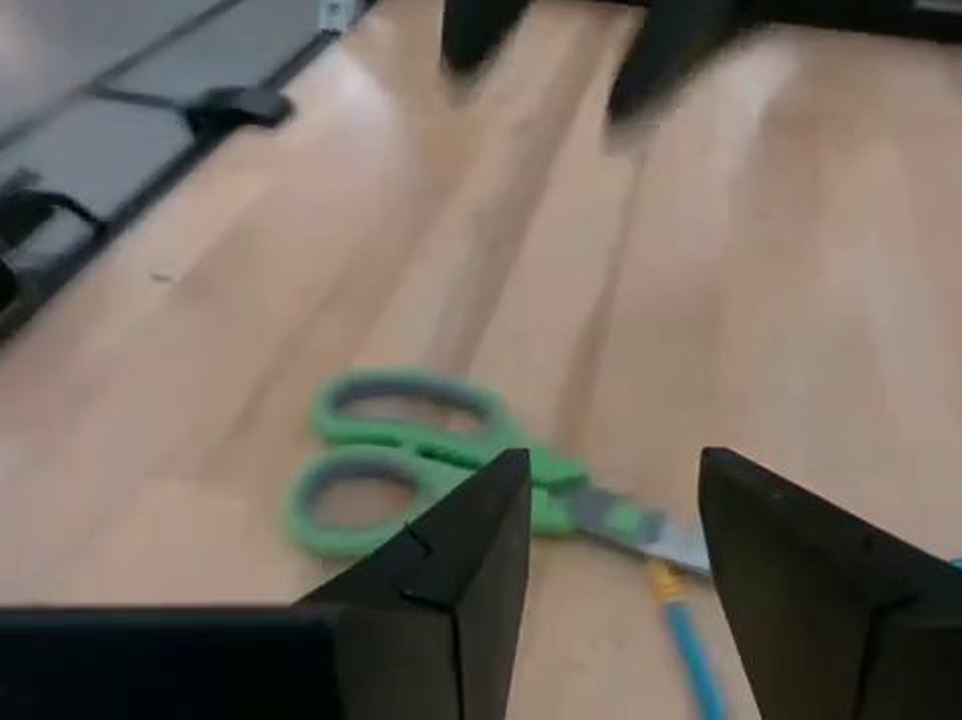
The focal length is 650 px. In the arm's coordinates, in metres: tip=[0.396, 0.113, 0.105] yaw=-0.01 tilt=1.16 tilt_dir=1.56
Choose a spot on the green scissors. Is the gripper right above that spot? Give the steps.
Green scissors: pixel (423, 457)
Where the gripper would land: (587, 691)
Gap right in the image ≈ -0.053 m
Gap up in the image ≈ 0.070 m
Image right, in the arm's axes = (cos(yaw), sin(yaw)) = (cos(-0.01), sin(-0.01)) = (1.000, -0.010)
Image up, in the arm's axes = (-sin(yaw), cos(yaw)) = (0.010, 1.000)
Move = gap right * image right + gap up * image up = -0.053 * (1.000, -0.010) + 0.070 * (0.010, 1.000) = (-0.052, 0.071) m
Goal = tip + move = (0.396, 0.113) + (-0.052, 0.071) = (0.344, 0.184) m
Distance to move = sqrt((-0.052)^2 + 0.071^2) = 0.088 m
Lined up (within 0.02 m)? 0.088 >= 0.02, so no
